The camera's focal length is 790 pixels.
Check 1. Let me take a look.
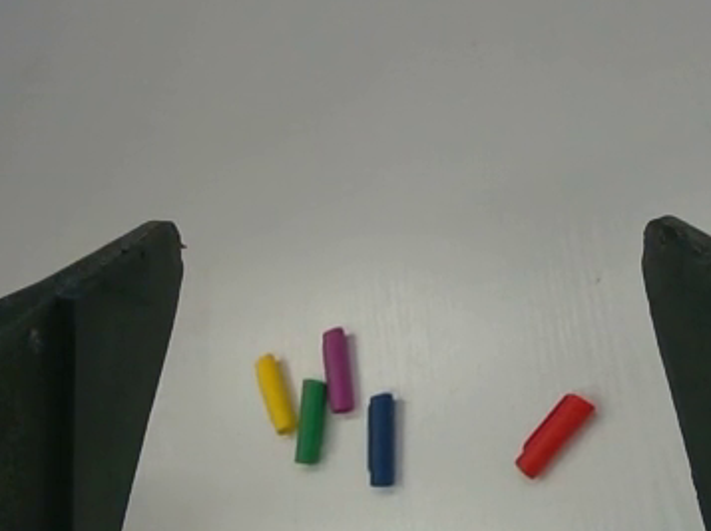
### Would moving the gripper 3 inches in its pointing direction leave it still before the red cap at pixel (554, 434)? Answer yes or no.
No

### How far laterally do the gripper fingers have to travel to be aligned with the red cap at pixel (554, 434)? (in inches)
2.4 right

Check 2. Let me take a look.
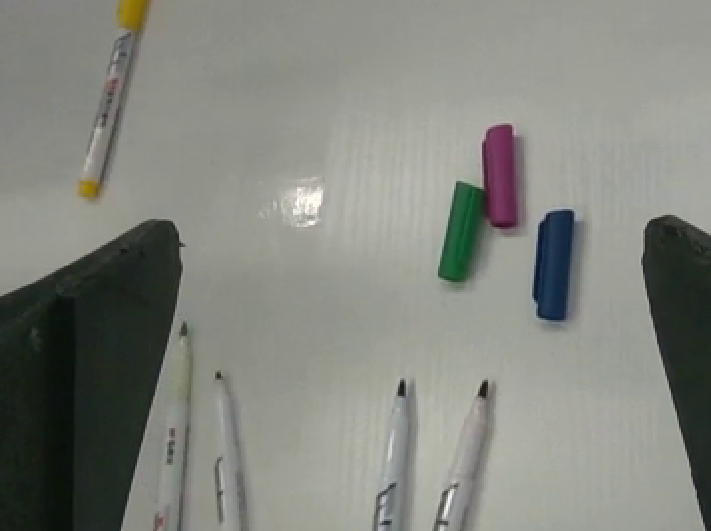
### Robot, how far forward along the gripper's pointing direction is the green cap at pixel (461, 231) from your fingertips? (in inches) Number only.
3.6

